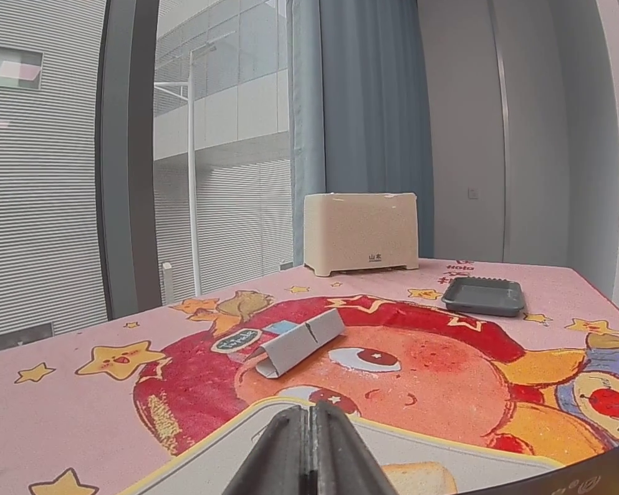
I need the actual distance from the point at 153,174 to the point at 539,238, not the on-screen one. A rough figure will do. Approx. 2840mm
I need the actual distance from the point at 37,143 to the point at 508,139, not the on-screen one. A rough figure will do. Approx. 2986mm
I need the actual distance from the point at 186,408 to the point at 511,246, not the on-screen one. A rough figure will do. Approx. 2935mm
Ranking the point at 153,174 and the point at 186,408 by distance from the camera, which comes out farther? The point at 153,174
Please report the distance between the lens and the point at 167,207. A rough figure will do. Approx. 859mm
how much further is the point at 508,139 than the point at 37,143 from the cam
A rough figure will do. Approx. 1834mm
